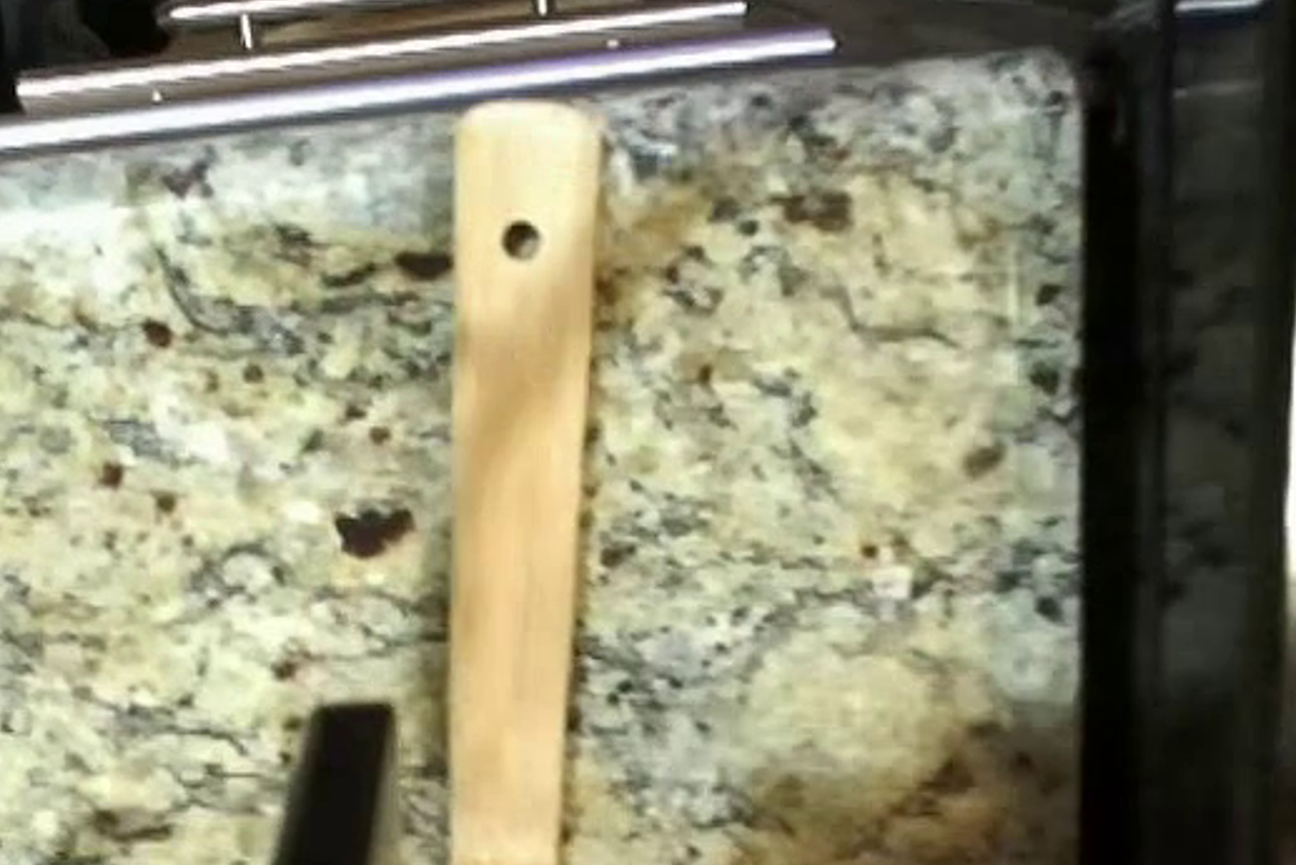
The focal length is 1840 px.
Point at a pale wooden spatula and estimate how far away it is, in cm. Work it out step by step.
Location: (522, 151)
Edges: (453, 565), (579, 571)
Apparent size = √((579 - 453)² + (571 - 565)²) = 126 px
Actual size ≈ 2.3 cm
Depth = focal length · actual size / apparent size = 1840 · 2.3 / 126 = 33.6 cm
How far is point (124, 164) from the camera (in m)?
0.31
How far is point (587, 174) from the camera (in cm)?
31.6
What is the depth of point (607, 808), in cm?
36.4
